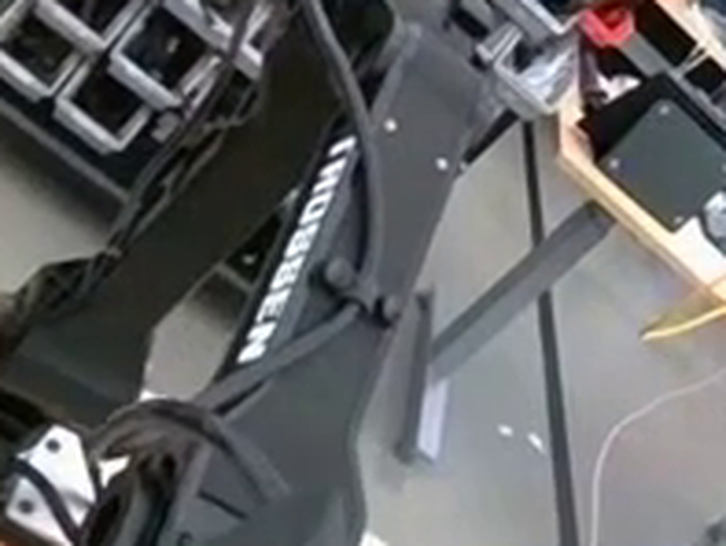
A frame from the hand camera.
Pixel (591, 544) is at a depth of 10 ft.
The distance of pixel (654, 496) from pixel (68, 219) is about 6 ft.
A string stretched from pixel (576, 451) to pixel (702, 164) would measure 4 ft.
